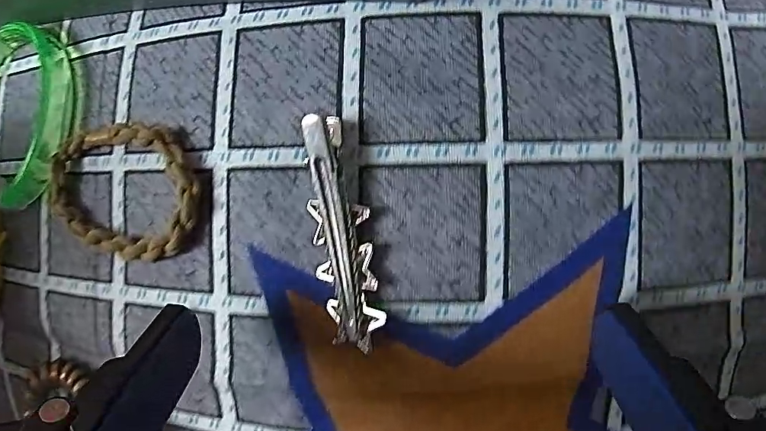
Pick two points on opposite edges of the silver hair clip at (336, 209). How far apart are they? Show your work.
True size ≈ 6.2 cm
Edges: (322, 118), (358, 347)
Size in pixels = sqrt((358 - 322)^2 + (347 - 118)^2) = 232 px
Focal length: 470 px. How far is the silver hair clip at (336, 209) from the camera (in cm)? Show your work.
Distance from the camera = focal length * true size / size in pixels = 470 * 6.2 / 232 = 12.6 cm
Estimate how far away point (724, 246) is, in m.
0.115
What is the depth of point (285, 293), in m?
0.127
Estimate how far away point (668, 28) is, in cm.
12.1
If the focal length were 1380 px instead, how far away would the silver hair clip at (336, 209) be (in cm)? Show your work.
Distance from the camera = focal length * true size / size in pixels = 1380 * 6.2 / 232 = 36.9 cm
